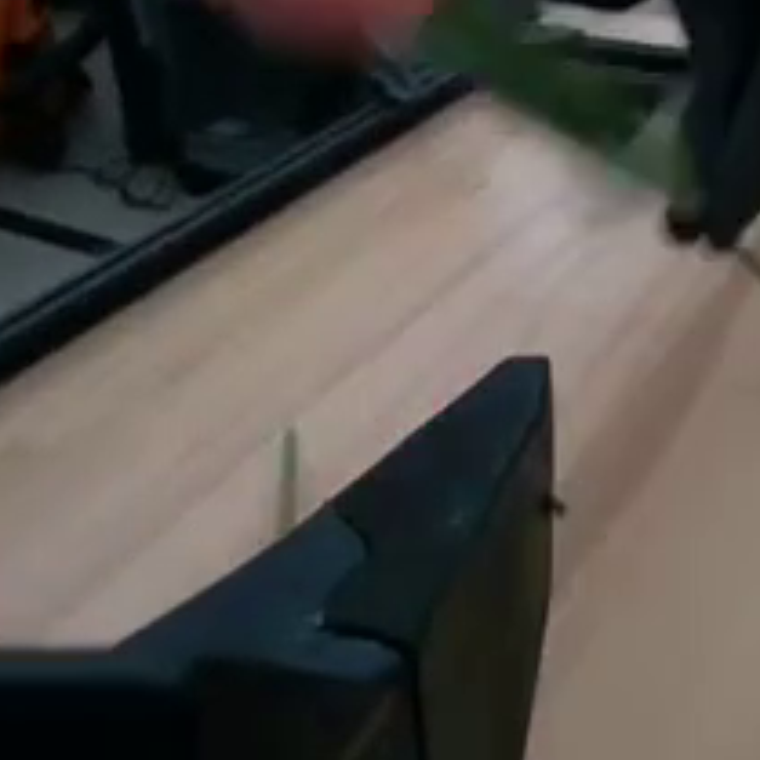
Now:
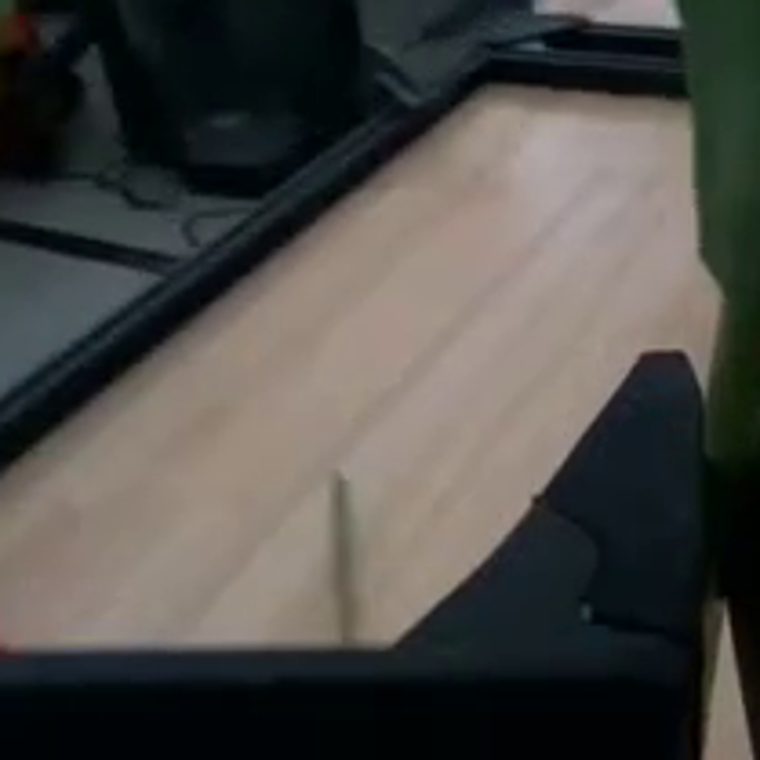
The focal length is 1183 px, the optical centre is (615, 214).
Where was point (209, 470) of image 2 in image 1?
[166, 421]
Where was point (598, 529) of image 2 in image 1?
on the gripper
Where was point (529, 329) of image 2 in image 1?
[493, 312]
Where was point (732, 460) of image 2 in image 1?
on the gripper
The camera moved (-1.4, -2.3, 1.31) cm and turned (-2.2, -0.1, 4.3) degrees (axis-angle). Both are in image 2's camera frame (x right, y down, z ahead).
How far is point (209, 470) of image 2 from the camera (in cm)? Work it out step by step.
Match in image 1: (166, 421)
Lens distortion: small
Corrected for the turn = (166, 421) rotated by (2.2, 0.1, -4.3) degrees = (186, 407)
Shift in y = 407 - 470 = -63 px
Pixels from centre = 407 - 214 = 193 px
Depth = (focal length * move down - pixels from centre * move ahead) / shift = (1183 * (-2.3) - 193 * 1.31) / (-63) = (-2720.9 - 252.83) / (-63) = -2973.73 / (-63) = 47.2 cm
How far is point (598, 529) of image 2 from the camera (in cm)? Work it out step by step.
Match in image 1: it moves with the camera, so can't triangulate
Estimated depth ≈ 7.1 cm
